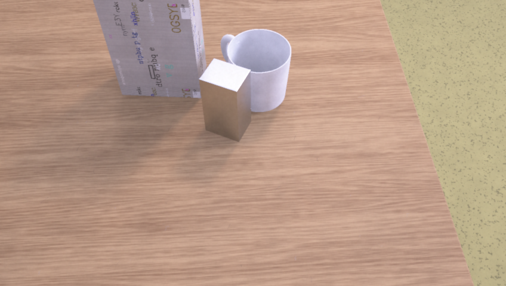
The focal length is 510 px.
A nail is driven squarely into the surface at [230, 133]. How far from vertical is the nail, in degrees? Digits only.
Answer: 90
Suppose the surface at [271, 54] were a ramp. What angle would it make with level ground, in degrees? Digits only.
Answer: 87
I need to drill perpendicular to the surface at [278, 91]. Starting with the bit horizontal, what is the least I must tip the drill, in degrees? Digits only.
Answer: 4
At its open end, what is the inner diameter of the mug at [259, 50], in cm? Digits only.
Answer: 7.4
